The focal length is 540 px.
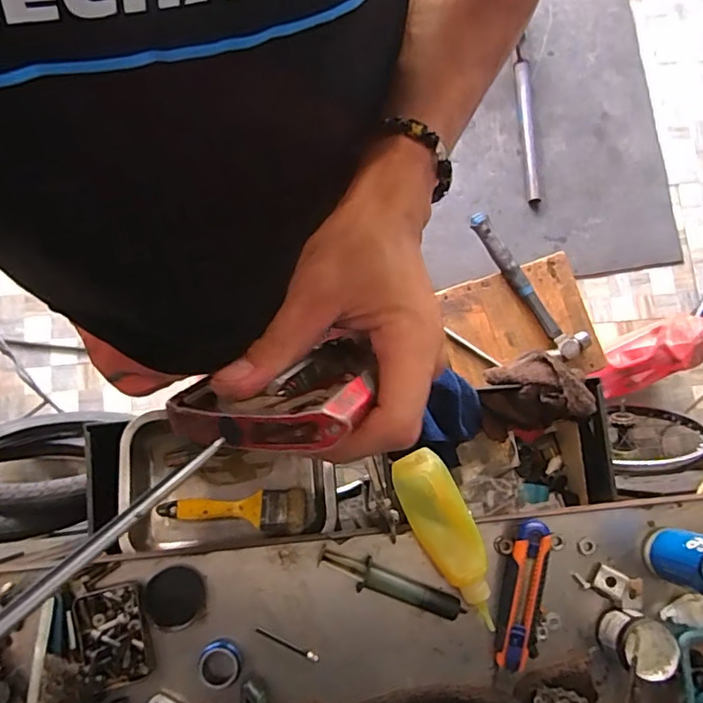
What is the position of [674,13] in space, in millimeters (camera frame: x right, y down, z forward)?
(1081, -1131, 1840)

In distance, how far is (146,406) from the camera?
1465 mm

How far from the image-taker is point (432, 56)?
0.321m

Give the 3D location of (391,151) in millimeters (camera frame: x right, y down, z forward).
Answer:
(21, -105, 285)

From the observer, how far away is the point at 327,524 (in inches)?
25.31

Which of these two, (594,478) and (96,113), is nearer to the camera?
(96,113)

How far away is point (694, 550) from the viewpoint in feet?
1.586

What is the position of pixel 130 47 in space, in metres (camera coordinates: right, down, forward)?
(-0.076, -0.104, 0.188)

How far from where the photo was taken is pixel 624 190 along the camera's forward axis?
1658mm

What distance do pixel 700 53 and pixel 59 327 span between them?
2.222 m

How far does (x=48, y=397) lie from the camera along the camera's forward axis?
54.86 inches

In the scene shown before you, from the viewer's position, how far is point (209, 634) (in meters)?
0.510

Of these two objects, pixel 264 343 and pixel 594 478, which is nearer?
pixel 264 343

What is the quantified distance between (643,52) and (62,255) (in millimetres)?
2132

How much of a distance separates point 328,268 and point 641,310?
5.352 feet

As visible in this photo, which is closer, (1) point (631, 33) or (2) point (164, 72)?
(2) point (164, 72)

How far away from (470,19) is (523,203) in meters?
1.417

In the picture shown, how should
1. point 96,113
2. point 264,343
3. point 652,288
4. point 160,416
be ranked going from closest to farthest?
1. point 264,343
2. point 96,113
3. point 160,416
4. point 652,288

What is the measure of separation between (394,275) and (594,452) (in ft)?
2.028

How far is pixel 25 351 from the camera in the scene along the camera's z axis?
142.8cm

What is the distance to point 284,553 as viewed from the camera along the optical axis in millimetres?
529

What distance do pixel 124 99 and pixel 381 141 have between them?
176 mm

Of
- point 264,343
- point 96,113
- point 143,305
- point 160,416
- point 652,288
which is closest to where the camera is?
point 264,343
